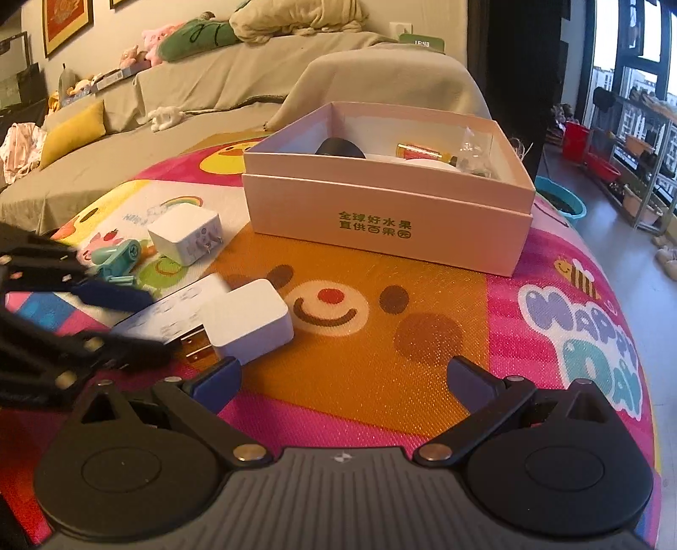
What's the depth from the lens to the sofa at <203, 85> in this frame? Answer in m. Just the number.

1.021

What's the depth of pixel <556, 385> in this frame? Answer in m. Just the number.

0.141

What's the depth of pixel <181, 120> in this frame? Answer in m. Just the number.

0.954

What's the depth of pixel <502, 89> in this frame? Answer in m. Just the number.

0.710

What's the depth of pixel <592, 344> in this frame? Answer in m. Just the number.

0.161

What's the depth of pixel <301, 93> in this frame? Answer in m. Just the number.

0.443

